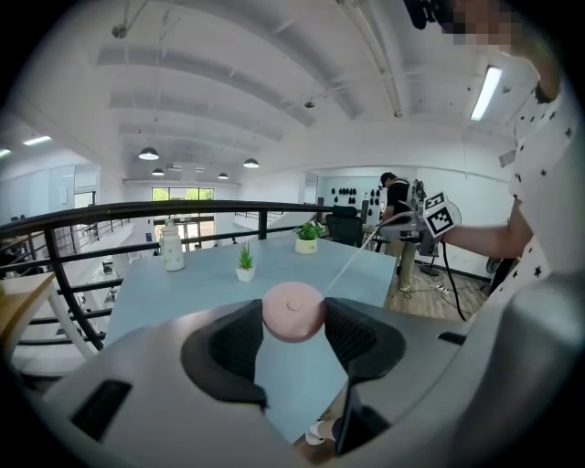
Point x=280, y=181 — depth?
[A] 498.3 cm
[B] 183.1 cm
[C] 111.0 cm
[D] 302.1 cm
A
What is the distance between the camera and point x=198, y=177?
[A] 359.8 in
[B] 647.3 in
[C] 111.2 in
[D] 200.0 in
D
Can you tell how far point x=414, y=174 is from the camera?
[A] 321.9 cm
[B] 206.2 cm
A
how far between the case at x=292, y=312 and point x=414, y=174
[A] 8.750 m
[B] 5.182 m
B
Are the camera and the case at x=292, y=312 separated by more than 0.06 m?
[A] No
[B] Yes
B
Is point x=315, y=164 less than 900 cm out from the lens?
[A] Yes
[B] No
A
